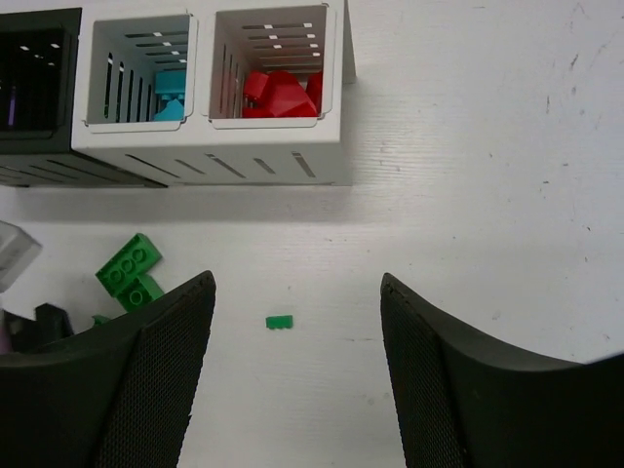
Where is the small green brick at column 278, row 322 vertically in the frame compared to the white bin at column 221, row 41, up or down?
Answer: Down
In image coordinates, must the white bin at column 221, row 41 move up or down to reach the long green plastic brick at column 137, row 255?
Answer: Down
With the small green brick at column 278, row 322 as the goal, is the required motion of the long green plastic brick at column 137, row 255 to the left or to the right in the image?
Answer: Right
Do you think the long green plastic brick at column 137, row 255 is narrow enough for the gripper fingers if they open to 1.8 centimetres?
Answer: No
